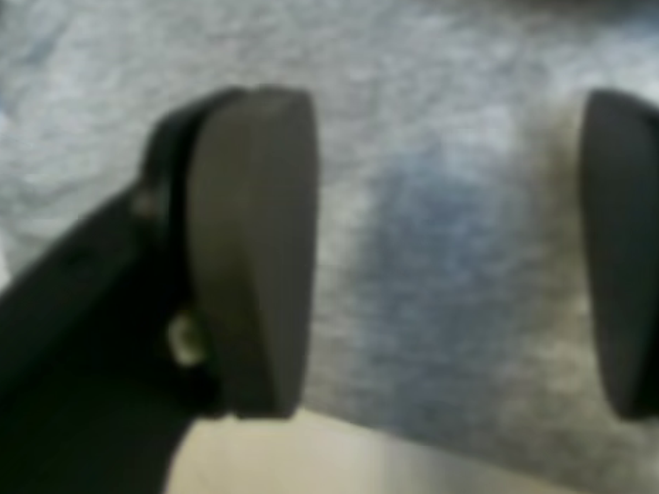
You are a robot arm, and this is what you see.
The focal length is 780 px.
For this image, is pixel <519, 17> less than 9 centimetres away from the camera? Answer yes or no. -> No
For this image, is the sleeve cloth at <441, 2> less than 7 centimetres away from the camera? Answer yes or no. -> No
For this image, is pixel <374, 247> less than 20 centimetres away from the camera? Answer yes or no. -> Yes
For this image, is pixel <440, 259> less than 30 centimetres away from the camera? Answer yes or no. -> Yes
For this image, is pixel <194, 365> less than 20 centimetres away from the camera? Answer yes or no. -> Yes
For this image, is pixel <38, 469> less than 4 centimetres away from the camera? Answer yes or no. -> No
